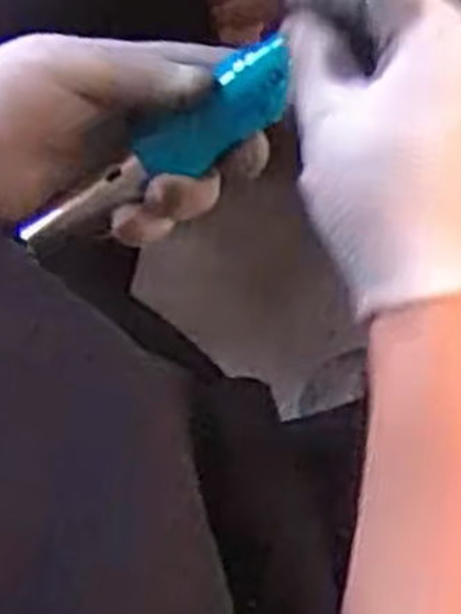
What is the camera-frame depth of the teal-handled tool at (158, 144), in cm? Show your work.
Edge pixels: (30, 250), (285, 40)
Physical span parallel to the image plane: about 13.5 cm
Apparent span = sqrt((285 - 30)^2 + (250 - 40)^2) = 330 px
Focal length: about 1050 px
Distance from the camera = focal length * physical span / apparent span = 1050 * 13.5 / 330 = 43.0 cm
